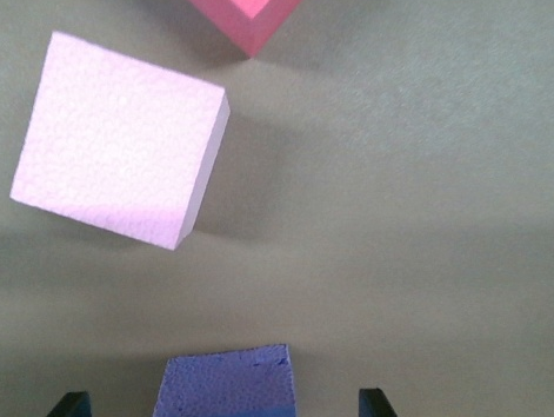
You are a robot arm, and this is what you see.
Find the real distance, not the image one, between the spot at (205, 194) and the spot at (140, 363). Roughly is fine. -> 9 centimetres
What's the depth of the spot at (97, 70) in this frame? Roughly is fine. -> 15 centimetres
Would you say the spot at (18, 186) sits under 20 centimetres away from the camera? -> yes
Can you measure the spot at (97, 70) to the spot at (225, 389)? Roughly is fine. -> 13 centimetres
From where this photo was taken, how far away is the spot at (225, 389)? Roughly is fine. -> 18 centimetres
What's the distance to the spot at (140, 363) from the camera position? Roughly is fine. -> 22 centimetres
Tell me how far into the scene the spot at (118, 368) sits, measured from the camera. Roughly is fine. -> 22 centimetres
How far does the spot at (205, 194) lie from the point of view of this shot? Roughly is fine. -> 22 centimetres
